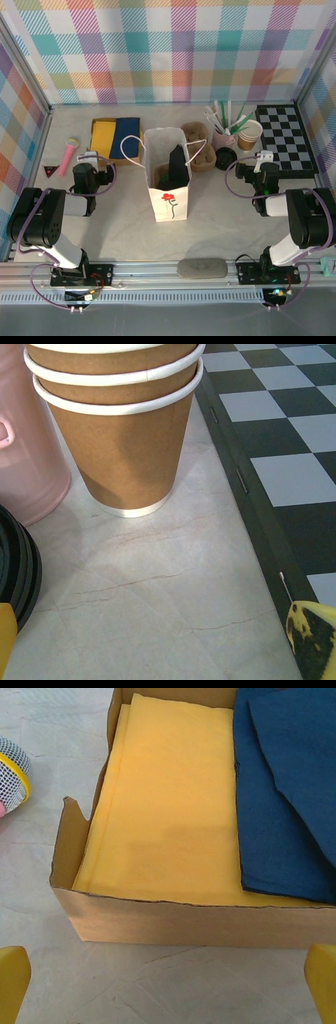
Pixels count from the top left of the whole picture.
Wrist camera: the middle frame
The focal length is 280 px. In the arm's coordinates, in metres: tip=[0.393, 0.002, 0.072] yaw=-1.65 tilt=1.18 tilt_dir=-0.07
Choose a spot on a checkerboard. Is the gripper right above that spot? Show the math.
Checkerboard: pixel (304, 449)
Going straight down, the gripper lands at: (153, 660)
Error right in the image ≈ 0.100 m
Error up in the image ≈ 0.111 m
Image right, in the arm's axes = (cos(yaw), sin(yaw)) = (cos(-1.65), sin(-1.65)) = (-0.079, -0.997)
Image up, in the arm's axes = (-sin(yaw), cos(yaw)) = (0.997, -0.079)
Move = error right · image right + error up · image up = 0.100 · (-0.079, -0.997) + 0.111 · (0.997, -0.079) = (0.103, -0.108) m
New position = tip + move = (0.393, 0.002) + (0.103, -0.108) = (0.496, -0.106) m
Length of the move = √(0.103² + (-0.108)²) = 0.149 m
Lined up (within 0.02 m)? 0.149 ≥ 0.02, so no
